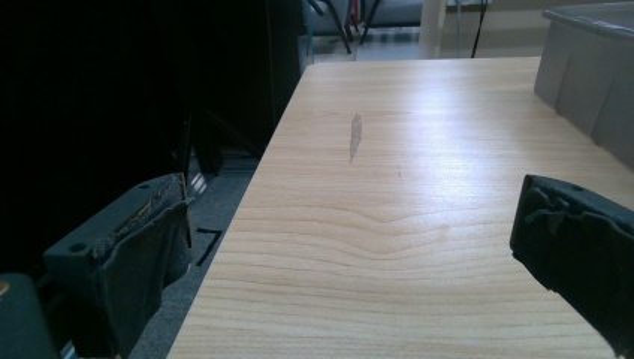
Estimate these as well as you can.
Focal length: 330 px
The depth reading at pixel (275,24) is 43 in.
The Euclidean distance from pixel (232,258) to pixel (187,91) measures 42 in.
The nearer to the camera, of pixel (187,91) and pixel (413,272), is pixel (413,272).
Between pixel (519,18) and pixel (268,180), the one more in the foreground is pixel (268,180).
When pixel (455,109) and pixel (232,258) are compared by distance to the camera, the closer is pixel (232,258).
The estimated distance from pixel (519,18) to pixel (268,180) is 52 in.
